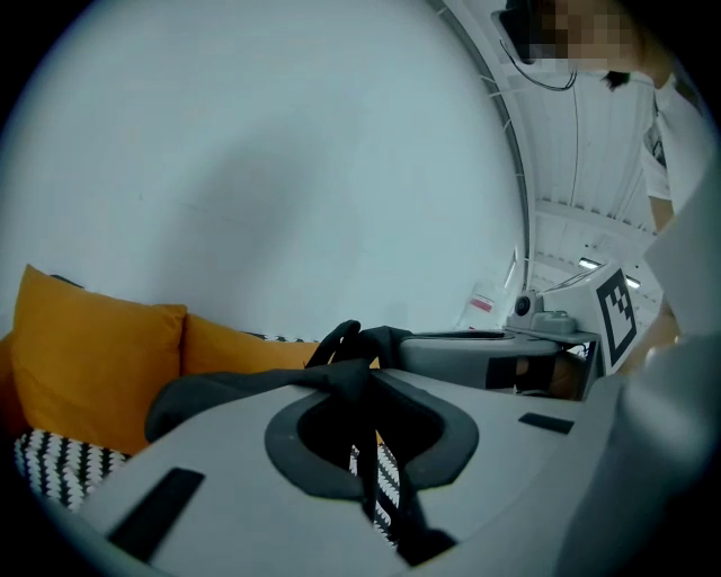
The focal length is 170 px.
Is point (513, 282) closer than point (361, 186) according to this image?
No

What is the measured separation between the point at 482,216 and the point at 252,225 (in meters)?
1.381

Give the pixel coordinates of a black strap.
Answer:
(367,458)

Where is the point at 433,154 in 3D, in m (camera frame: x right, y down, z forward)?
(0.314, -0.581, 0.598)

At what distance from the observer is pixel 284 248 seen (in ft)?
1.423

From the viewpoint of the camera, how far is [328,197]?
0.451 metres

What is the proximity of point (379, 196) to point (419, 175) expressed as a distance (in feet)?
0.781

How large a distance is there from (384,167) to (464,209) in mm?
634

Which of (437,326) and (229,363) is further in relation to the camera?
(437,326)

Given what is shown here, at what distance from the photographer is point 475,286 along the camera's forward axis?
1310mm

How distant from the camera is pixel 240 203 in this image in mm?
334

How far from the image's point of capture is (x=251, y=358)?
0.324 metres

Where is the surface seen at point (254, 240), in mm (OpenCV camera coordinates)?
(-272, -120, 383)

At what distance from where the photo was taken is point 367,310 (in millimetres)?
680

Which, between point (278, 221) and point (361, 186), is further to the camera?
point (361, 186)

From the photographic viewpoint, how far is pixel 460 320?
134.5cm

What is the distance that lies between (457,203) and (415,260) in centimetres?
44.8

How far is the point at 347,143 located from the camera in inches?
16.36
